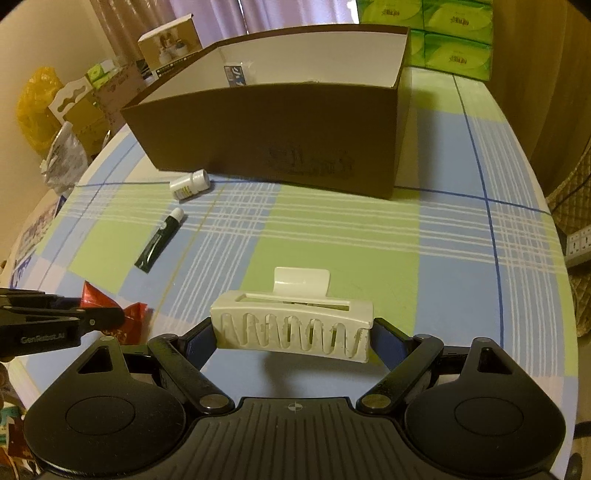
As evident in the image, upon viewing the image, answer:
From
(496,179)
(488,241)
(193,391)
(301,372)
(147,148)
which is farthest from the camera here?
(147,148)

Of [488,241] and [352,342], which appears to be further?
[488,241]

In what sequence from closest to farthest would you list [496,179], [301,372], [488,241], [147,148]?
1. [301,372]
2. [488,241]
3. [496,179]
4. [147,148]

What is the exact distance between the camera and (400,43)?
0.29m

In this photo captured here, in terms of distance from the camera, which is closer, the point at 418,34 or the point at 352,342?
the point at 352,342

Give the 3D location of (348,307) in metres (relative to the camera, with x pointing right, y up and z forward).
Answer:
(0.025, -0.024, 0.128)

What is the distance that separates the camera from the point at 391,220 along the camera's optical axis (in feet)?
0.80

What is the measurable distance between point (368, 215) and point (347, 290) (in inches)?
3.09

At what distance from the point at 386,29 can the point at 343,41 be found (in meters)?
0.07

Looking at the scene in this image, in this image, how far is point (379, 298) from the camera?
0.21 metres

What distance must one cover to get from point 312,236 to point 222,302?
141mm

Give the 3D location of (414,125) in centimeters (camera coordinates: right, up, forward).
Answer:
(15.8, 17.3, 31.2)

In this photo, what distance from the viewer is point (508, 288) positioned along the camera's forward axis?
0.596 feet

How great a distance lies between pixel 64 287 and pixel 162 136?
10.00 inches

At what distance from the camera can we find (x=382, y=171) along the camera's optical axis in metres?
0.23

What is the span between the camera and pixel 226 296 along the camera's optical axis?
0.14m

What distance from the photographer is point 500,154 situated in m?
0.26

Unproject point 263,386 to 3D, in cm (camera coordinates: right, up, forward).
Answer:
(-2.3, -9.6, 18.6)

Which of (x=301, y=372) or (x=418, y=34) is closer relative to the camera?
(x=301, y=372)

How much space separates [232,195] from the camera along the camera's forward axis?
1.013 ft

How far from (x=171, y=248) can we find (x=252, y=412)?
0.27 m

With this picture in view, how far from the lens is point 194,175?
1.025 ft

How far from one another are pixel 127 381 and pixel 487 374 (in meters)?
0.10
